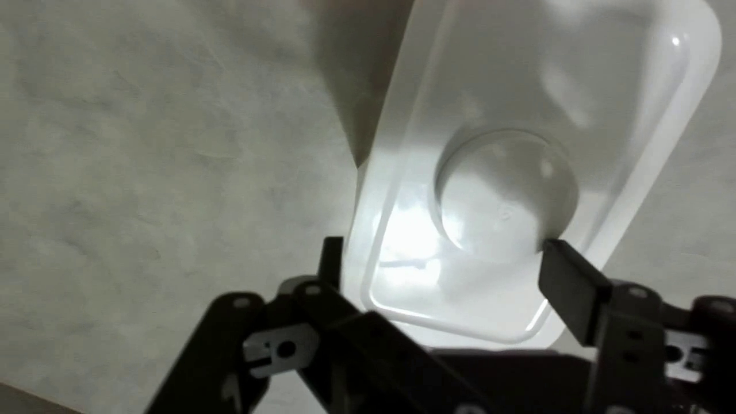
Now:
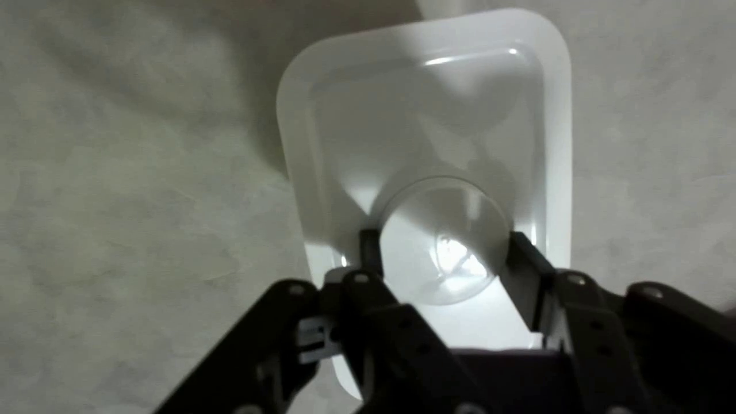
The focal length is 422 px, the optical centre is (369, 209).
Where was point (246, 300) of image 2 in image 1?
[231, 191]
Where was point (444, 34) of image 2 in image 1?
out of view
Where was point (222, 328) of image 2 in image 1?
[195, 208]
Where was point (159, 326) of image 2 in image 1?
[133, 180]
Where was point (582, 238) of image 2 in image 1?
hidden
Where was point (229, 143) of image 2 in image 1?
[284, 25]
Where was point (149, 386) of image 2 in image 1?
[98, 235]
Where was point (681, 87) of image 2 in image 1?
[719, 162]
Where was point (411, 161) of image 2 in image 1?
[509, 104]
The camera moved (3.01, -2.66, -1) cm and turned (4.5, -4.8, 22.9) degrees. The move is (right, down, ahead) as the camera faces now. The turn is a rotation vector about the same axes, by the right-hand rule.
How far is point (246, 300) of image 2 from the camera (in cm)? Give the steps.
Same point in image 1: (231, 191)
Lens distortion: small
With the camera's turn undone = (231, 191) rotated by (-4.5, 4.8, -22.9) degrees = (278, 271)
Parallax in x = 278 - 246 = 32 px
Pixels from centre = 278 - 369 = -91 px
Depth = (focal length × move right - pixels from centre × move ahead) / parallax = (422 × 3.01 - (-91) × (-1)) / 32 = (1270.22 - 91) / 32 = 1179.22 / 32 = 36.9 cm
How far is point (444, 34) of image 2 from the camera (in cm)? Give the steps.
Same point in image 1: out of view, so can't triangulate
Depth by eye ≈ 14.3 cm
